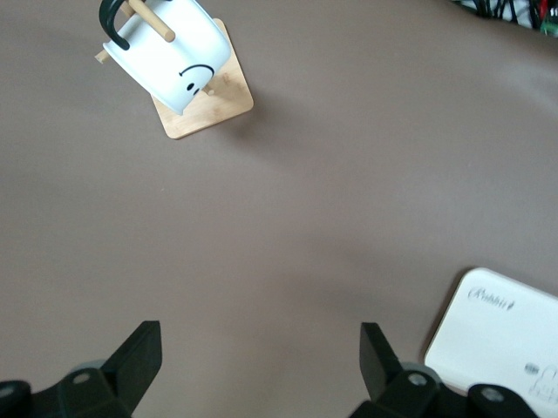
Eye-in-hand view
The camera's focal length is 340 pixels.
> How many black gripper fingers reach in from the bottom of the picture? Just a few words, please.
Two fingers
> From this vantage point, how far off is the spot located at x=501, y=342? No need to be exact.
Its depth is about 623 mm.
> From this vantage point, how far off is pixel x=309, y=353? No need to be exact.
It's 627 mm away.
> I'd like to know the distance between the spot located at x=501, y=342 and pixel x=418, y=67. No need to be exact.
roughly 525 mm
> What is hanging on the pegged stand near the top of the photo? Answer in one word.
Mug
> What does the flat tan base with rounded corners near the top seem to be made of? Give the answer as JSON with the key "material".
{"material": "wood"}
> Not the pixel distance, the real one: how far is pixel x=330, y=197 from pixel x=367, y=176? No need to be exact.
75 mm
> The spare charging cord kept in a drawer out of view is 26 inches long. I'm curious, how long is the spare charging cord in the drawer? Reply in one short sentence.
The spare charging cord is 26 inches long.
